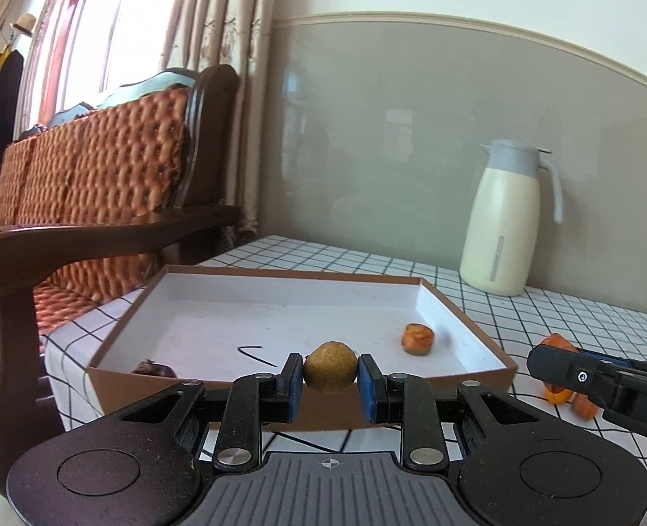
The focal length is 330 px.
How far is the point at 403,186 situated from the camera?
665mm

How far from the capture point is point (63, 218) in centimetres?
73.5

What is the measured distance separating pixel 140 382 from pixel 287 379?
5.10 inches

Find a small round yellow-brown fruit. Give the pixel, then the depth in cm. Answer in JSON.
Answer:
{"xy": [330, 366], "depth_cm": 13.4}

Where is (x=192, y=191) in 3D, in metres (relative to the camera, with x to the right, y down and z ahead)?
(-0.269, -0.148, 0.627)

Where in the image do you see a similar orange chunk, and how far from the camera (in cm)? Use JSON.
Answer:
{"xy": [417, 339], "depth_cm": 31.1}

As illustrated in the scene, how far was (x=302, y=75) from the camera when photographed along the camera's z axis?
2.228ft

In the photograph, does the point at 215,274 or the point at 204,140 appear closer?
the point at 215,274

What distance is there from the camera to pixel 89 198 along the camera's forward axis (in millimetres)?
690

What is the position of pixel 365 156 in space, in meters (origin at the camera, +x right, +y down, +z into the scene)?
(0.090, -0.230, 0.677)

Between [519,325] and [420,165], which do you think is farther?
[420,165]

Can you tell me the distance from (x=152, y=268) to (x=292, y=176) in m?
0.37

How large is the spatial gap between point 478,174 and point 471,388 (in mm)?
624

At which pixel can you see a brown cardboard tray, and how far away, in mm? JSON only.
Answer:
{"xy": [485, 344], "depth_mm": 273}

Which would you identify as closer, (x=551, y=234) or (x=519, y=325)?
(x=519, y=325)

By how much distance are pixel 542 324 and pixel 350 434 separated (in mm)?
373

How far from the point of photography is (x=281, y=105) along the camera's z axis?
0.71m

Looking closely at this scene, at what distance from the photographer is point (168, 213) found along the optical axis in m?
0.56

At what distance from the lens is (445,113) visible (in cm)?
59.8

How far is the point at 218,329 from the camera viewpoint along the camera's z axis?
0.33m
